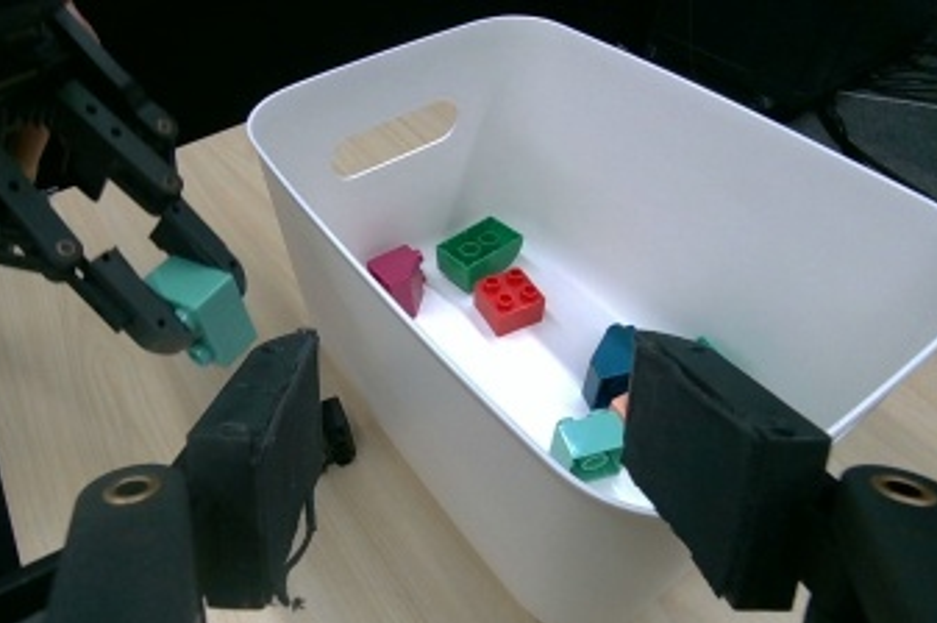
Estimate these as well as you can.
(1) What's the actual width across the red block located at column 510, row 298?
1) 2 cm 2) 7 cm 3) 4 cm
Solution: 3) 4 cm
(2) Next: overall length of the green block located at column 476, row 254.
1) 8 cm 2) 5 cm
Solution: 2) 5 cm
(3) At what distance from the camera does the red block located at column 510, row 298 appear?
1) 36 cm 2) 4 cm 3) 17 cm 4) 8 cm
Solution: 1) 36 cm
